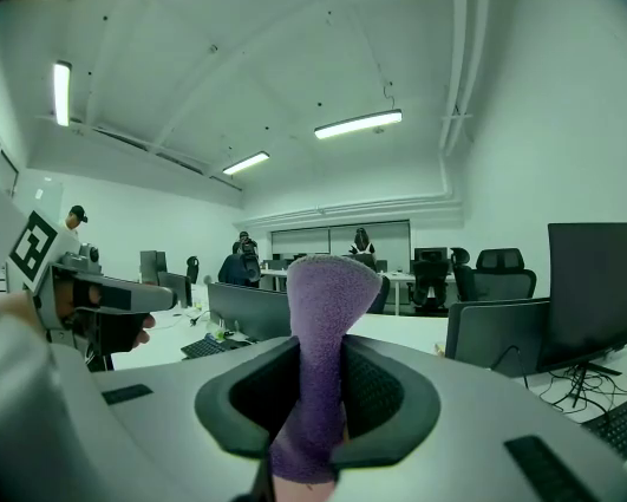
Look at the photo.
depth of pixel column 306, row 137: 3.0 meters
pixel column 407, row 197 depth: 2.6 meters
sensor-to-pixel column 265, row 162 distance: 3.9 meters
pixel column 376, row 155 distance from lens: 3.2 meters
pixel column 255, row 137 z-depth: 3.0 meters
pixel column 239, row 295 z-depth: 0.8 meters
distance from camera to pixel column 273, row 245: 4.9 meters
